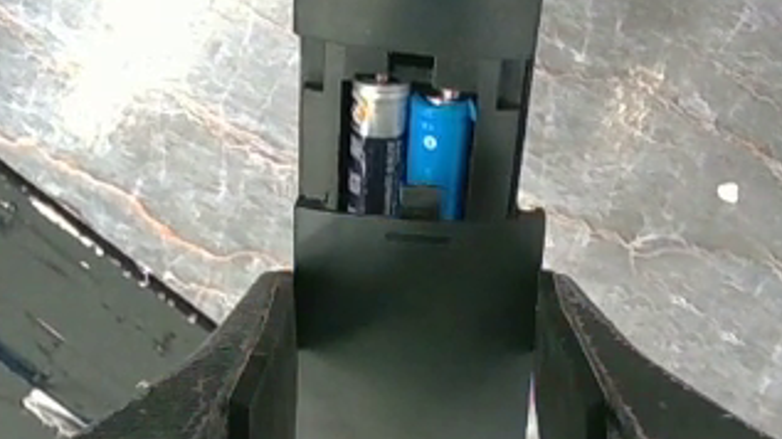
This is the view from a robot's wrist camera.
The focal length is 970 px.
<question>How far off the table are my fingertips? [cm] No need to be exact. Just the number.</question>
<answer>17</answer>
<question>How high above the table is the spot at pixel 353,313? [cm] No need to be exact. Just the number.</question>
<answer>18</answer>
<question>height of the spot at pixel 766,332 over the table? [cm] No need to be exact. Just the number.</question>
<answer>0</answer>
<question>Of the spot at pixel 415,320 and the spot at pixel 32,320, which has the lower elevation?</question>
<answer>spot at pixel 32,320</answer>
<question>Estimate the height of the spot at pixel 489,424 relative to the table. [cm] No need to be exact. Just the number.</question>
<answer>18</answer>
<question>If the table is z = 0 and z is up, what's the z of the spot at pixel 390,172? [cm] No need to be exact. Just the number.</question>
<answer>16</answer>
